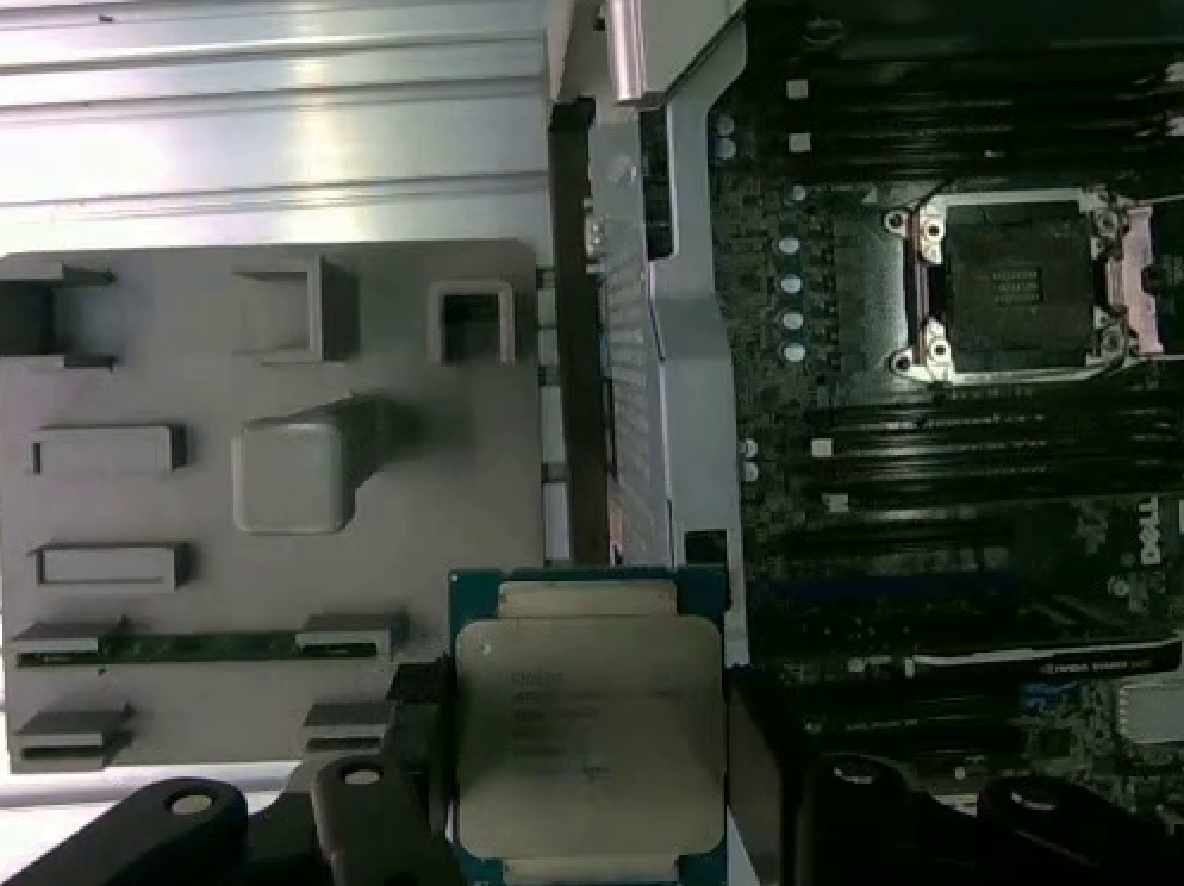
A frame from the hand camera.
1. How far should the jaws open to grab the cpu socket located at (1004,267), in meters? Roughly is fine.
Something like 0.08 m.
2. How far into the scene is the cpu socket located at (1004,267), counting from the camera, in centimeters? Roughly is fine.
I'd estimate 37 cm.
